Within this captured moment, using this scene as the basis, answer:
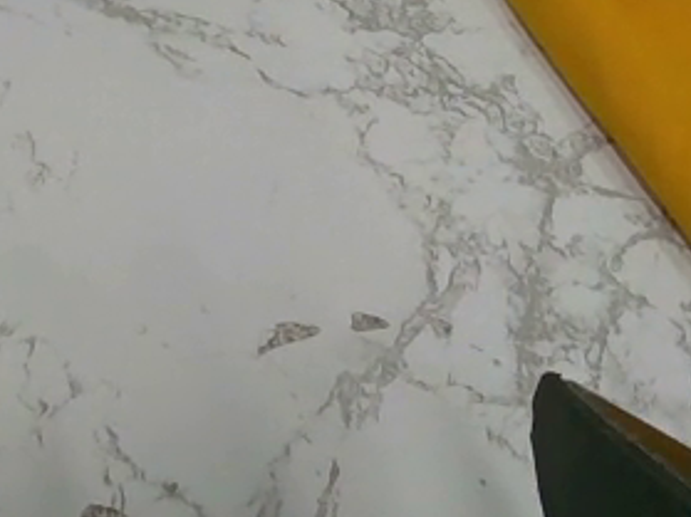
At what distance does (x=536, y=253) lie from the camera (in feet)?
0.859

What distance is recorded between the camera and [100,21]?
289 mm

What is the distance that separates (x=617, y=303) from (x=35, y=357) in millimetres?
148

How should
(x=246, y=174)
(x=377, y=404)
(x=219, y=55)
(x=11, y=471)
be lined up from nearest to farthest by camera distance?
(x=11, y=471) < (x=377, y=404) < (x=246, y=174) < (x=219, y=55)

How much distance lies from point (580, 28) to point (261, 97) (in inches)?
3.83

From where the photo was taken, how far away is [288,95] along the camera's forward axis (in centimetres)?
28.2

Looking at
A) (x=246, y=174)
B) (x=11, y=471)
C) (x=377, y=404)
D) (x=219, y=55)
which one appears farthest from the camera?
(x=219, y=55)

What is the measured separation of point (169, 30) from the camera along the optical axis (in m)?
0.290

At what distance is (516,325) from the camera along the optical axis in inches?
9.82

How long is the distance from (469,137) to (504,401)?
3.22 inches

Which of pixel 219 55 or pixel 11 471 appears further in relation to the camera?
pixel 219 55

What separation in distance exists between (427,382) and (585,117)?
0.333ft

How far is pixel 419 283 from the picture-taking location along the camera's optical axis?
0.252 m

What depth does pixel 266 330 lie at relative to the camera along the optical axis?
0.786 ft

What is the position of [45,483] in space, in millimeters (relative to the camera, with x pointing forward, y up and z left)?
(211, -51, 67)

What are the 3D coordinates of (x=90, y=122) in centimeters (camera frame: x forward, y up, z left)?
(26.8, 3.8, 7.1)

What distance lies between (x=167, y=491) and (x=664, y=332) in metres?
0.131

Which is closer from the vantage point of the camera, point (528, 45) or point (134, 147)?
point (134, 147)

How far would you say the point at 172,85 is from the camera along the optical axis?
27.8 centimetres

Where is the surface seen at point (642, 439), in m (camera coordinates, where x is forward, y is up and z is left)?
(0.120, -0.022, -0.036)

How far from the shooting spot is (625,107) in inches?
11.13

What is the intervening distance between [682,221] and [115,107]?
0.519ft

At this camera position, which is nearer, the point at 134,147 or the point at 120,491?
the point at 120,491
